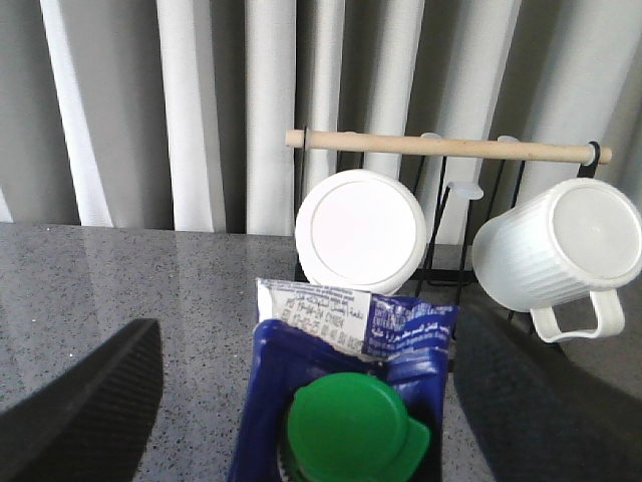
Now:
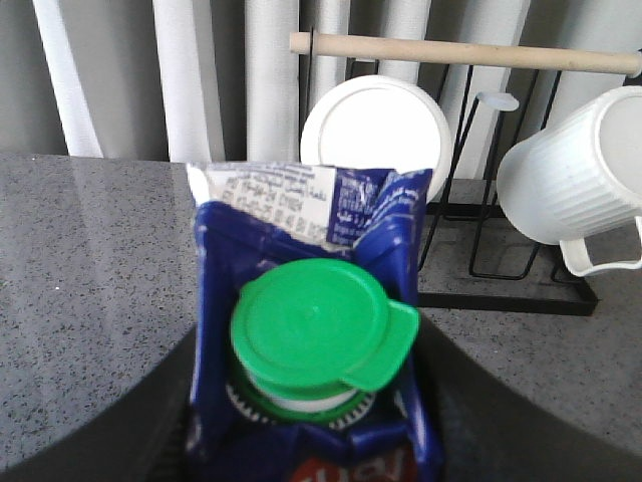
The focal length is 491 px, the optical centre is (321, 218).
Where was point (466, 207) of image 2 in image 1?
[448, 273]
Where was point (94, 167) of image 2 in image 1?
[105, 236]
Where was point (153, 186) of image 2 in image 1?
[160, 254]
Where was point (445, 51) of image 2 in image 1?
[421, 145]
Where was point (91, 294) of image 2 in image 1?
hidden
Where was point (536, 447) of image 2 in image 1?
on the gripper
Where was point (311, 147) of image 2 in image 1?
[305, 232]
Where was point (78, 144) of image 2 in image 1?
[91, 215]
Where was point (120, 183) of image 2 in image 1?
[129, 251]
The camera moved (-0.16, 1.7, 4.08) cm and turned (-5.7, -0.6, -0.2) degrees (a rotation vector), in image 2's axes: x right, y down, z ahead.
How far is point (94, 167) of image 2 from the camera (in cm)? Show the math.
Same point in image 1: (105, 236)
Lens distortion: small
With the camera's turn undone = (105, 236) rotated by (5.7, 0.6, 0.2) degrees = (111, 186)
Parallax in y = 186 − 167 = 19 px
Pixels from centre = 186 − 218 = -32 px
Depth = (focal length × move down − pixels from centre × move ahead) ÷ parallax = (491 × 1.7 − (-32) × 4.08) ÷ 19 = (834.7 − (-130.56)) ÷ 19 = 965.26 ÷ 19 = 50.8 cm
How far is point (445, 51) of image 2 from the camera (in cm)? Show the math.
Same point in image 1: (421, 145)
Lens distortion: small
With the camera's turn undone = (421, 145) rotated by (5.7, 0.6, 0.2) degrees = (429, 94)
Parallax in y = 94 − 51 = 43 px
Pixels from centre = 94 − 218 = -124 px
Depth = (focal length × move down − pixels from centre × move ahead) ÷ parallax = (491 × 1.7 − (-124) × 4.08) ÷ 43 = (834.7 − (-505.92)) ÷ 43 = 1340.62 ÷ 43 = 31.2 cm
